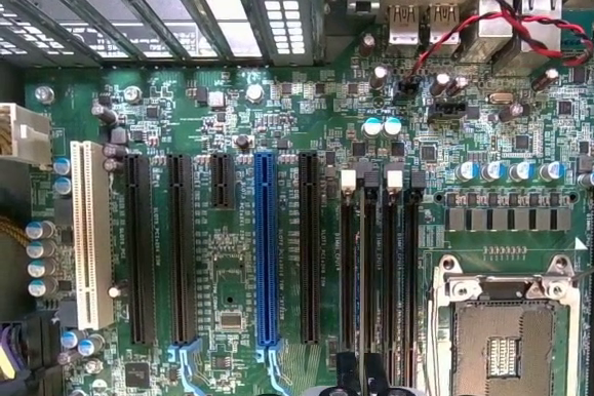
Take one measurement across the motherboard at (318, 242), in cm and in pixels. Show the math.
True span ≈ 27.1 cm
Edges: (32, 262), (592, 223)
Span in the image = sqrt((592 - 32)^2 + (262 - 223)^2) = 561 px
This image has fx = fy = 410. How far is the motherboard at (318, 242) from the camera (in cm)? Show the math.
Depth = focal length * true span / span in the image = 410 * 27.1 / 561 = 19.8 cm
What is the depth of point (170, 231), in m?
0.192
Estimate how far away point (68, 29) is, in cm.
15.7
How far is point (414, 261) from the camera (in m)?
0.194
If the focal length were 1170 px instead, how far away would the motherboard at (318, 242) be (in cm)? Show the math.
Depth = focal length * true span / span in the image = 1170 * 27.1 / 561 = 56.5 cm
